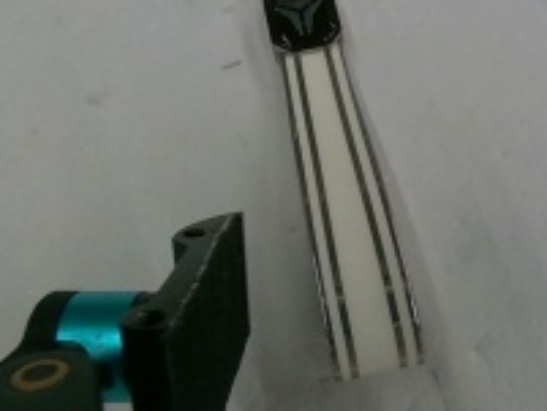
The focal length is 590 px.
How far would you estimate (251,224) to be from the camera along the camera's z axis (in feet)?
0.440

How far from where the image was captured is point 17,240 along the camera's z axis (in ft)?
0.455

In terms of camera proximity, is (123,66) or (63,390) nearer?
(63,390)

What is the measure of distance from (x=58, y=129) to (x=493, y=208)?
10.2cm

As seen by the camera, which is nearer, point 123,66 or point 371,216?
point 371,216

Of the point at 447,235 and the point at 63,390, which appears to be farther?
the point at 447,235

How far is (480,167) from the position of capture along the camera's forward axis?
13.2 cm

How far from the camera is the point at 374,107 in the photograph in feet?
0.453

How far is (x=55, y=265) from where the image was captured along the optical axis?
5.36 inches

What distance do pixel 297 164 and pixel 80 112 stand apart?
0.174 feet

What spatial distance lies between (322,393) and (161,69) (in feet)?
0.275

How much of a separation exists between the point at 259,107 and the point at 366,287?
0.050 m

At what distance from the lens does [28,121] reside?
14.6 cm

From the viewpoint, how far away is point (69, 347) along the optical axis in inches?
3.01

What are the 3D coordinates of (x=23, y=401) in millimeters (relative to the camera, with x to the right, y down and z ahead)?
(-26, 21, 64)

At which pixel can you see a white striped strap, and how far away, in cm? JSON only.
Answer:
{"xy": [352, 227], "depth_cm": 12.3}

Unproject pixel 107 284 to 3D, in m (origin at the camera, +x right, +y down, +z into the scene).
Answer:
(-0.036, 0.017, 0.134)

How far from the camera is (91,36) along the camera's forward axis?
0.493 ft
